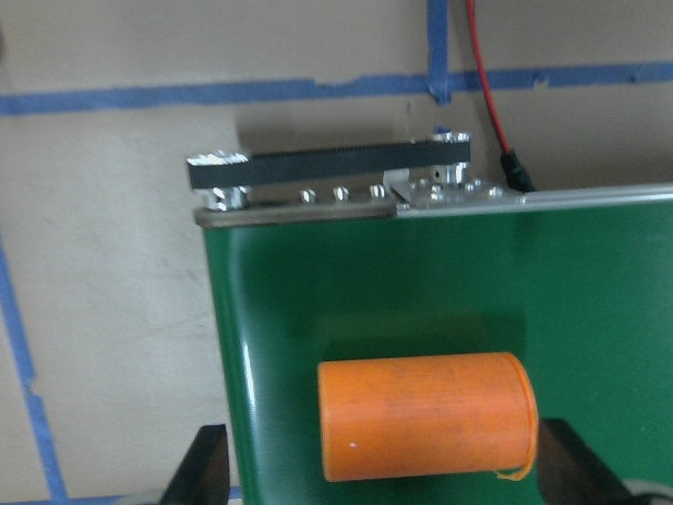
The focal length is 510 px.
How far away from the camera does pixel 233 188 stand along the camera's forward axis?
0.20 m

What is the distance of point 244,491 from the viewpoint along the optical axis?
0.24 metres

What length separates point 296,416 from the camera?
227mm

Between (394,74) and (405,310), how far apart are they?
0.12 meters

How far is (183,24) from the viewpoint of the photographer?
0.799ft

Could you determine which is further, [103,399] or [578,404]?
[103,399]

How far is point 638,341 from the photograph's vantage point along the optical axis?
0.23 meters

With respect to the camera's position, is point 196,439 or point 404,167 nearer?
point 196,439

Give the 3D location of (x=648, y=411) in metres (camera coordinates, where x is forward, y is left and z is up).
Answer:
(0.238, -0.148, -0.075)

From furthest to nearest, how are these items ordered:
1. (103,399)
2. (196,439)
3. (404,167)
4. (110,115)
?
(103,399), (110,115), (404,167), (196,439)

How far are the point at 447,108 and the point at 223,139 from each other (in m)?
0.12

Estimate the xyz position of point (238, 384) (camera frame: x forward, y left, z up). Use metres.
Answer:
(0.223, 0.043, -0.058)

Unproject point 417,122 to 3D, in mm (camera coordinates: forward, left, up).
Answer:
(263, -42, 68)

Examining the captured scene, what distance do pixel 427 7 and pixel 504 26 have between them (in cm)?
4.0

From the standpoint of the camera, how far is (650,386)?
23.4 cm

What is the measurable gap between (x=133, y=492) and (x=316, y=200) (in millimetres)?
238

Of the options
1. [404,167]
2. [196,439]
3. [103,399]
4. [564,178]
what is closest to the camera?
[196,439]

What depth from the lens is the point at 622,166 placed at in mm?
276

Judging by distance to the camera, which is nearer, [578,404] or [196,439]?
[196,439]

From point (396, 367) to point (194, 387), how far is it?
0.15 metres

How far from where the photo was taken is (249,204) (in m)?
0.20

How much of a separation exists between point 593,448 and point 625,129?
166 mm

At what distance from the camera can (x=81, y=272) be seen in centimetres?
27.7
